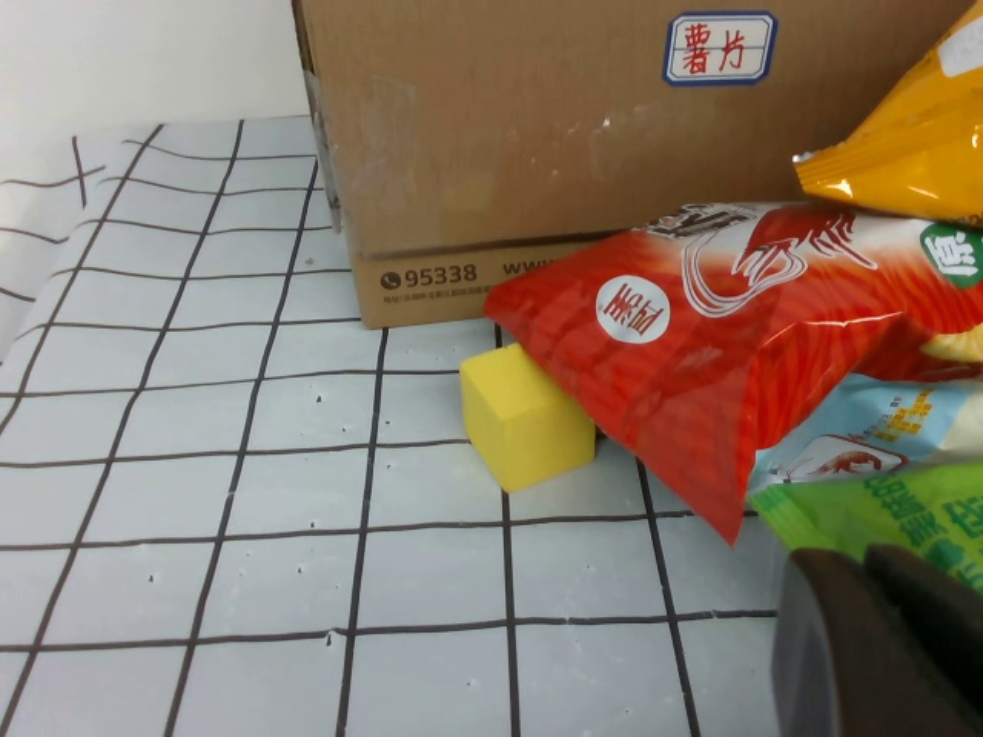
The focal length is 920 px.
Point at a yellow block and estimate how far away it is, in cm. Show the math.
Pixel: (524, 416)
Endpoints: (500, 349), (549, 478)
Apparent size = sqrt((549 - 500)^2 + (478 - 349)^2) = 138 px
Real size: about 4.6 cm
Depth = focal length * real size / apparent size = 920 * 4.6 / 138 = 30.7 cm
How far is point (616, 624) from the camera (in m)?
0.27
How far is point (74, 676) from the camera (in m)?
0.26
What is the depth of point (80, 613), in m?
0.28
